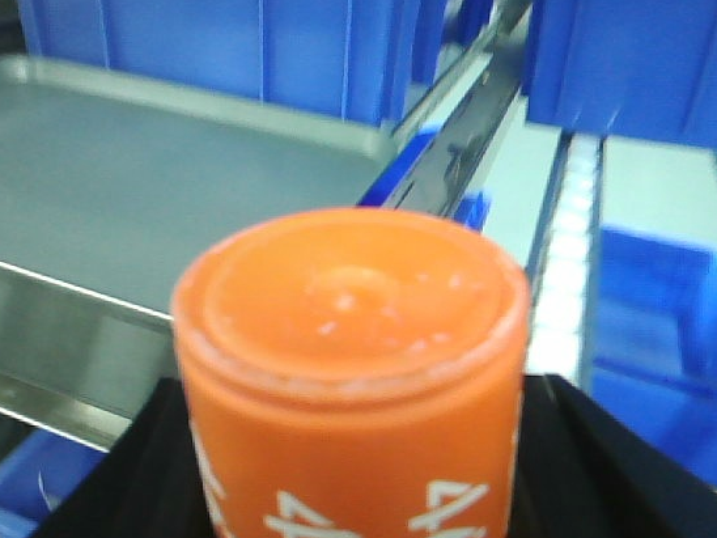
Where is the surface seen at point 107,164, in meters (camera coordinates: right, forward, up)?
(-0.158, 0.406, 0.066)

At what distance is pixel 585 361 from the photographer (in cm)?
33.5

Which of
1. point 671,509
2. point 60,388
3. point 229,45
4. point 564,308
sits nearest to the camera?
point 671,509

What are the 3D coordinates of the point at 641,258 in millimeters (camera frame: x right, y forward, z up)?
(501, 1157, 19)

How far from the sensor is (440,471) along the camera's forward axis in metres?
0.068

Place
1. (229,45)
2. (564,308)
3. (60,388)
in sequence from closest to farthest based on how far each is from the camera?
(60,388) < (564,308) < (229,45)

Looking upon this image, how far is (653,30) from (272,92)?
0.968 ft

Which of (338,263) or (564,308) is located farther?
(564,308)

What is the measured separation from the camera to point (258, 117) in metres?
0.480

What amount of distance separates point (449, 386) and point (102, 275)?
268 millimetres

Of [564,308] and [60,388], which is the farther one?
[564,308]

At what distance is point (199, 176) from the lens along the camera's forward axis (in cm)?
40.5

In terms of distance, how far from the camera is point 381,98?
1.517 ft

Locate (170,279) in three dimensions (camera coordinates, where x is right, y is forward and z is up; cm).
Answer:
(-8.9, 30.6, -0.5)

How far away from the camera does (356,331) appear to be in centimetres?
7.4

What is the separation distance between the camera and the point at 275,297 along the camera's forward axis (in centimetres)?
8.0

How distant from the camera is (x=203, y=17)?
47.3 centimetres

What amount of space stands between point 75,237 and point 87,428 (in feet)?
0.313

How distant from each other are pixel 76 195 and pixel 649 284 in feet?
3.490

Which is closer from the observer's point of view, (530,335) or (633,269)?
(530,335)

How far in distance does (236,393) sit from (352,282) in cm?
2.3

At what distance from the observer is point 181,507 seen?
0.080 meters

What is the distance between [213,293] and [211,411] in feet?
0.055
